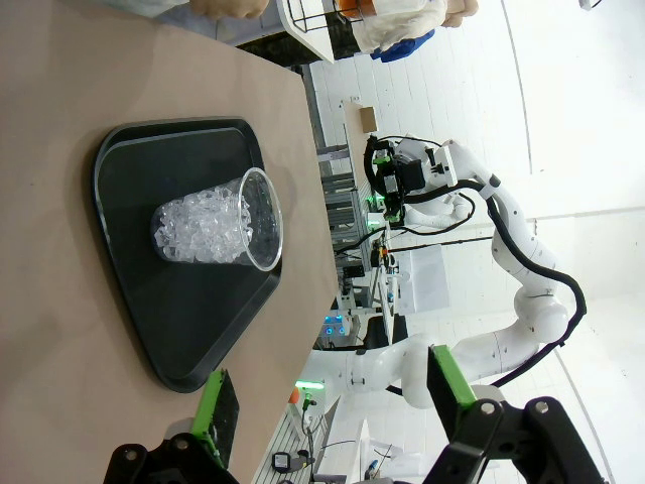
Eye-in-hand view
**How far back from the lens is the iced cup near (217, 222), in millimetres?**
The camera is 294 millimetres from the iced cup near (217, 222).

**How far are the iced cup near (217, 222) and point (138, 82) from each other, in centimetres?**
Approximately 17.4 centimetres.

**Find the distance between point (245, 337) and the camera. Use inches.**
Its depth is about 19.3 inches.

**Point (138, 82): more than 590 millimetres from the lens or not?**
no

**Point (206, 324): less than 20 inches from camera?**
yes

